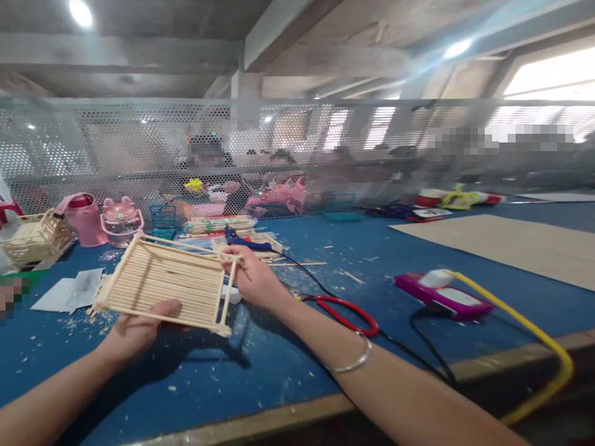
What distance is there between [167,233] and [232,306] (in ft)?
1.234

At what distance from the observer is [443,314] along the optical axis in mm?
448

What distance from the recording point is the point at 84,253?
0.361m

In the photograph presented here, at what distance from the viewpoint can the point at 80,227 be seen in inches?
13.71

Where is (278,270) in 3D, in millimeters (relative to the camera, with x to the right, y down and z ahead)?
(-42, 142, 482)

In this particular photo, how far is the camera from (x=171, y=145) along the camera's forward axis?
16.701 feet

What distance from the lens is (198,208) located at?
0.754m

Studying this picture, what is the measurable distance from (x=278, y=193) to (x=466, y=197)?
70.5 centimetres

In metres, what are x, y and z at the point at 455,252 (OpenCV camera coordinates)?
(0.346, 0.096, 0.728)

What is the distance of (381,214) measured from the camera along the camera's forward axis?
38.74 inches

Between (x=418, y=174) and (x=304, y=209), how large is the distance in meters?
1.265

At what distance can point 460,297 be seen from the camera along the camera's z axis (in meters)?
0.475

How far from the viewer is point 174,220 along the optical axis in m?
0.562

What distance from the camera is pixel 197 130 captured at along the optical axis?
14.861 ft

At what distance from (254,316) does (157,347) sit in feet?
0.525

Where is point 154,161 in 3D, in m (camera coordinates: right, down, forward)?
(-4.805, -3.034, 5.767)

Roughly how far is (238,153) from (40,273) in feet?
12.703

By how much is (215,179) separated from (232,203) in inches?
15.42
